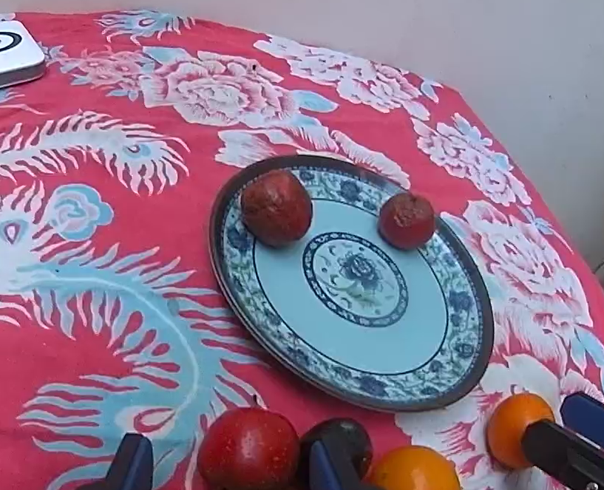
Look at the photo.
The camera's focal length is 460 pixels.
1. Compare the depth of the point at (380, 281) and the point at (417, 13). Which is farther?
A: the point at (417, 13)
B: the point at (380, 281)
A
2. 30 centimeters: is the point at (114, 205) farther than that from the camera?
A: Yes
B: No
B
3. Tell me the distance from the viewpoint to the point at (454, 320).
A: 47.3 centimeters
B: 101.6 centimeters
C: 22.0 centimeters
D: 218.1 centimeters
C
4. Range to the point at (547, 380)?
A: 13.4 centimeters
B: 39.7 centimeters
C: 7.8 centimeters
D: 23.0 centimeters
D
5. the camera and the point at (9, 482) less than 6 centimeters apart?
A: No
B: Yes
A
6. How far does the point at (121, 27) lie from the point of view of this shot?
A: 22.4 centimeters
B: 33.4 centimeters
B
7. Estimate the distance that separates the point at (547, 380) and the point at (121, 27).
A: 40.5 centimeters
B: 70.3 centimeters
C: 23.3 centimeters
A
